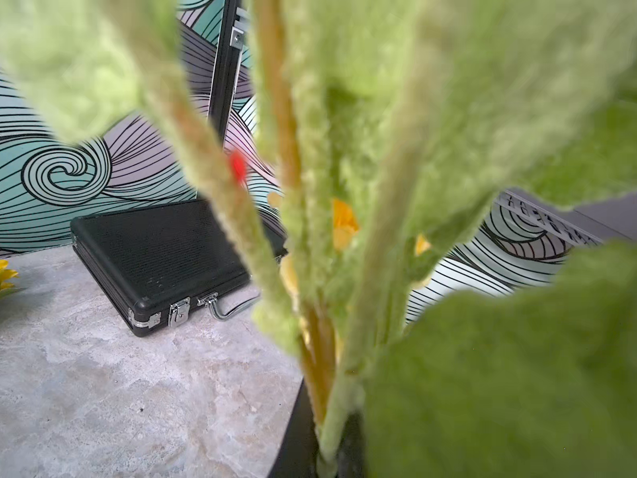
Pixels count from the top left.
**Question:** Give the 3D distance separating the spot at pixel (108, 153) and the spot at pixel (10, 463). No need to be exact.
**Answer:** roughly 43 cm

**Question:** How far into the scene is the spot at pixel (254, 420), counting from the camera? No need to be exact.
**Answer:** roughly 35 cm

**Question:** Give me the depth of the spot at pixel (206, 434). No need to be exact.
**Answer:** roughly 32 cm

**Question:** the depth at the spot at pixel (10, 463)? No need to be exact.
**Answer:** roughly 25 cm

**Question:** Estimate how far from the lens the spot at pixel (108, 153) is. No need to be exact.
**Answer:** roughly 49 cm

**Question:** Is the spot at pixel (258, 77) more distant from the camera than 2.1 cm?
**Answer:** yep

